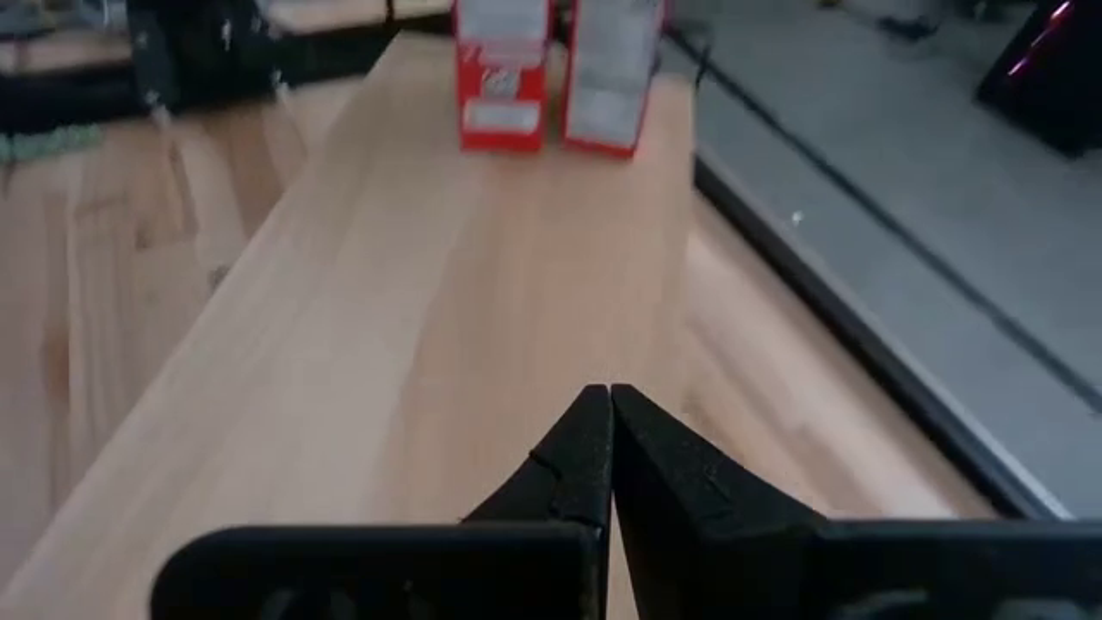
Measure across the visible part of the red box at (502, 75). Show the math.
True size ~ 4.2 cm
Edge pixels: (457, 75), (544, 75)
Apparent size = 544 - 457 = 87 px
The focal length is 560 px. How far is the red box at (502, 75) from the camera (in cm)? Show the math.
Distance from the camera = focal length * true size / apparent size = 560 * 4.2 / 87 = 27.0 cm
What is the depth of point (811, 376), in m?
0.405
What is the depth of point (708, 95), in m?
2.185
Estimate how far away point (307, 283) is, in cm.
23.7
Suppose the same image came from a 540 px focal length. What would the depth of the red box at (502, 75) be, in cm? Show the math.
Distance from the camera = focal length * true size / apparent size = 540 * 4.2 / 87 = 26.1 cm
